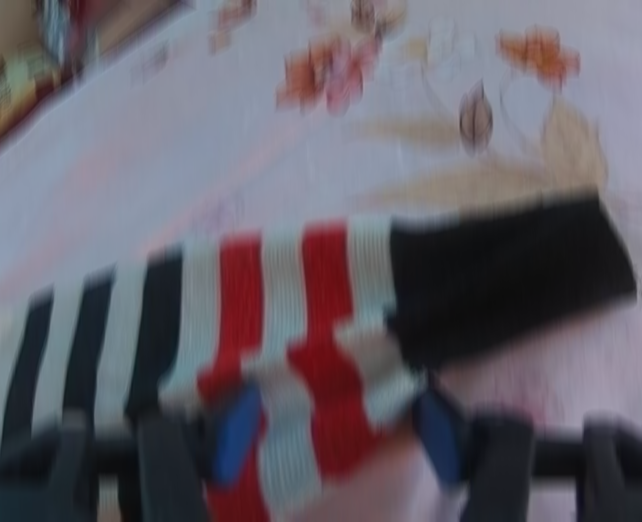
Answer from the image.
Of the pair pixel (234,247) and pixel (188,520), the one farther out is pixel (234,247).
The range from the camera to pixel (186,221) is 8.7 in.
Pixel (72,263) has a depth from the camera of 9.1 in.
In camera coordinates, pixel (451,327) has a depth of 5.4 in.
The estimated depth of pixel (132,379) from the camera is 6.3 in.
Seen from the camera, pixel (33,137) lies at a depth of 13.7 in.
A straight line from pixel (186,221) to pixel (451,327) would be 5.2 in long.
